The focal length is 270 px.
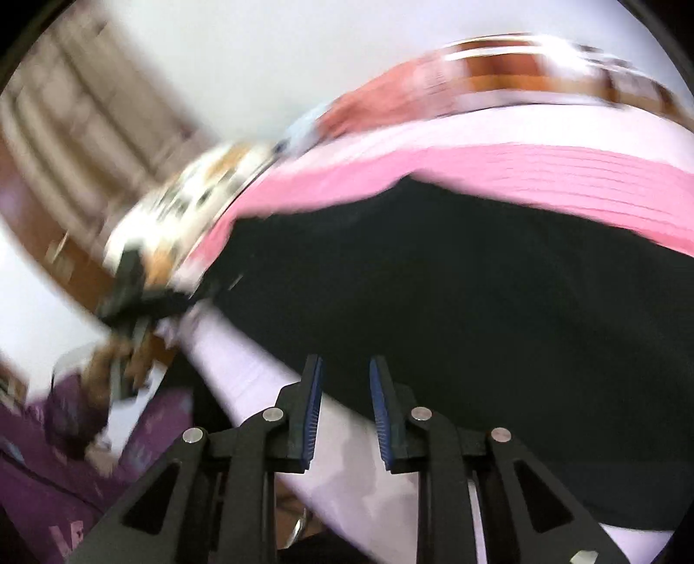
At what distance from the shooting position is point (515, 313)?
0.135m

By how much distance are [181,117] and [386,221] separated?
1.140 m

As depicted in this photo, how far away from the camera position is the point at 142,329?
281mm

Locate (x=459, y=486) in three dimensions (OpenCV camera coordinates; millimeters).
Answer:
(27, 45, 46)

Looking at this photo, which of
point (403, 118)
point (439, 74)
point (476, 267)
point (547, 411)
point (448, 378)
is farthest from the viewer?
point (403, 118)

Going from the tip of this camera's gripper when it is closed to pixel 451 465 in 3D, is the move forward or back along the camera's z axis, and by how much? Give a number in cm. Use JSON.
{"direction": "back", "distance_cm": 7.6}

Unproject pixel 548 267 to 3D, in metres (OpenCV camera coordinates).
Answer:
(0.131, -0.017, 0.136)

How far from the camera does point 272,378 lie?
215 mm

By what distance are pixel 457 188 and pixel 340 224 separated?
0.127 m

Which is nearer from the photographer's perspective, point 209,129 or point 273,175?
point 273,175

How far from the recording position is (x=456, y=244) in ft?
0.620

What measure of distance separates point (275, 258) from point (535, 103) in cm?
50.1

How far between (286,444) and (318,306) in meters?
0.164

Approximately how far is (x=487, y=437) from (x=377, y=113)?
1.911 feet

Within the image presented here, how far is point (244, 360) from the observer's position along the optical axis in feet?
0.808

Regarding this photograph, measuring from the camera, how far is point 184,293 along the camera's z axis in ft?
1.104

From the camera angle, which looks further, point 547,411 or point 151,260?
point 151,260

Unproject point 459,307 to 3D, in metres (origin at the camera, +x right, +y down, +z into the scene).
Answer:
(0.073, 0.009, 0.160)

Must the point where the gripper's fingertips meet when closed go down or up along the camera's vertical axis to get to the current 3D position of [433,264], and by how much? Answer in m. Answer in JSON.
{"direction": "up", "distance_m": 0.058}

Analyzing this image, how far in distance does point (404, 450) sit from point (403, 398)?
23 mm

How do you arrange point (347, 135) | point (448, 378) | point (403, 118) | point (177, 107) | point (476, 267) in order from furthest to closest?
point (177, 107)
point (347, 135)
point (403, 118)
point (476, 267)
point (448, 378)

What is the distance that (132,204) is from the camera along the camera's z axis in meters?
0.779

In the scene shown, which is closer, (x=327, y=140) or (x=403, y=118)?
(x=403, y=118)

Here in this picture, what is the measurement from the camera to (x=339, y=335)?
198mm

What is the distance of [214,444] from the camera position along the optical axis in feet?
0.214

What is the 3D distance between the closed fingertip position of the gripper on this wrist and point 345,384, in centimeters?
5.1

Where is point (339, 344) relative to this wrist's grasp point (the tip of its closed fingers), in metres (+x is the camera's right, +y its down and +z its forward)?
(-0.005, 0.001, 0.065)
